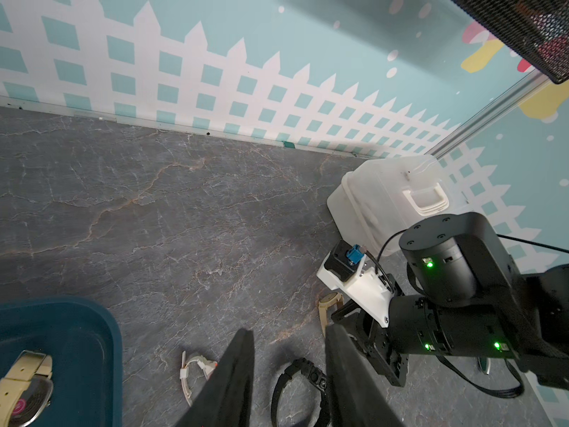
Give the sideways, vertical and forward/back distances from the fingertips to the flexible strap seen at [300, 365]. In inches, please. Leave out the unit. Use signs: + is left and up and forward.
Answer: [-0.7, -8.4, 4.8]
